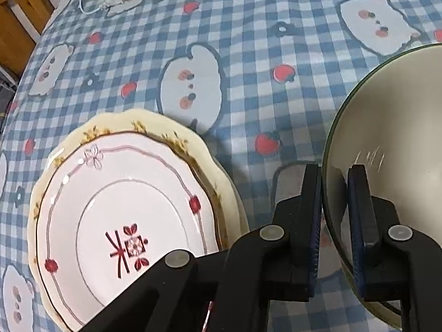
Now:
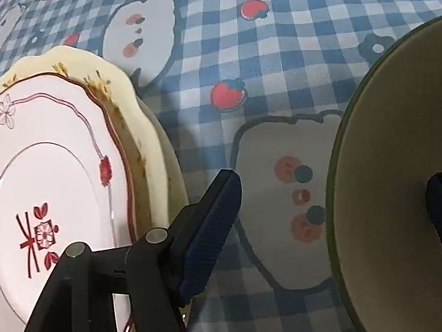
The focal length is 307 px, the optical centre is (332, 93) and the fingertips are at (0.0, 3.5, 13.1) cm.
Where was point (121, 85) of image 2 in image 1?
[196, 144]
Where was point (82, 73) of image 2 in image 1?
[159, 131]
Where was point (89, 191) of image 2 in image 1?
[175, 216]
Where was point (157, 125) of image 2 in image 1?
[224, 171]
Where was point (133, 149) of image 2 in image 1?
[210, 189]
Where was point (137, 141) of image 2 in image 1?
[213, 183]
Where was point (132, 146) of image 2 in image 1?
[209, 186]
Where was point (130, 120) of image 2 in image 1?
[206, 168]
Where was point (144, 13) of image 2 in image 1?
[193, 70]
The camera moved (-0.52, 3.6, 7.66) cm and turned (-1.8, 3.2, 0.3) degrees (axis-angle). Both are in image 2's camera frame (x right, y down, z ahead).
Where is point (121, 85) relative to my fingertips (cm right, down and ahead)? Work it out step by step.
In image 1: (196, 144)
Lens distortion: too large to triangulate
Estimated depth ≈ 12.7 cm
Right of the camera ≈ -10.5 cm
Down from the camera ≈ -0.4 cm
From the fingertips = (right, down, depth) - fingertips = (-10.5, -0.4, 12.7) - (0.0, 3.5, 13.1) = (-10.5, -3.9, -0.4) cm
Would closing now pinch that exact spot? no
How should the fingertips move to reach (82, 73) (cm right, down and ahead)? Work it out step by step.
In image 1: (159, 131)
Lens distortion: too large to triangulate
Estimated depth ≈ 13.3 cm
Right of the camera ≈ -14.4 cm
Down from the camera ≈ -1.2 cm
From the fingertips = (right, down, depth) - fingertips = (-14.4, -1.2, 13.3) - (0.0, 3.5, 13.1) = (-14.4, -4.7, 0.2) cm
Would closing now pinch that exact spot? no
